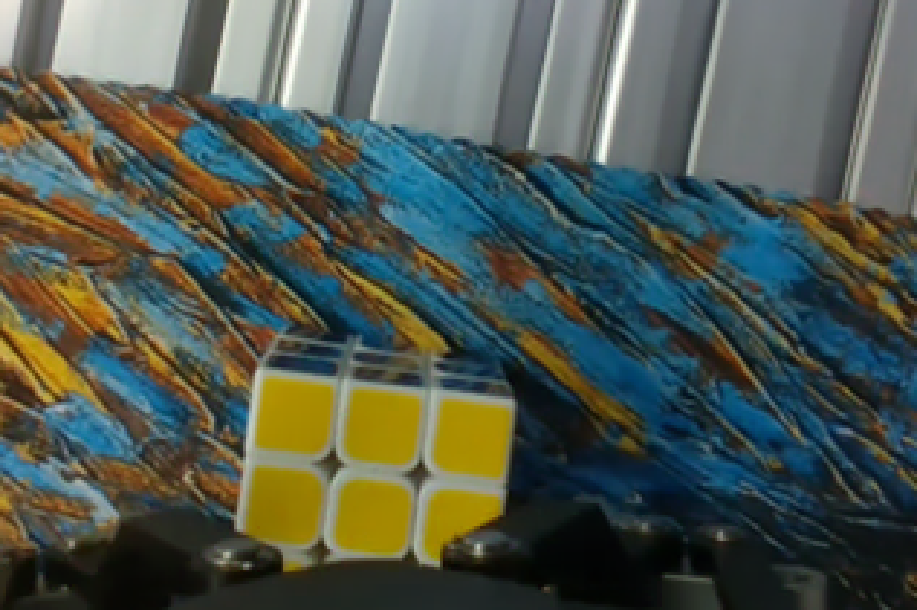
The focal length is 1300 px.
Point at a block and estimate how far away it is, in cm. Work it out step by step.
Pixel: (371, 495)
Endpoints: (327, 510), (411, 520)
Size in pixels = sqrt((411 - 327)**2 + (520 - 510)**2) = 85 px
True size ~ 1.7 cm
Distance from the camera = focal length * true size / size in pixels = 1300 * 1.7 / 85 = 26.0 cm
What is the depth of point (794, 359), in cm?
32.3
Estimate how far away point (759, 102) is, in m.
0.324
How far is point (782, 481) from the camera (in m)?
0.323
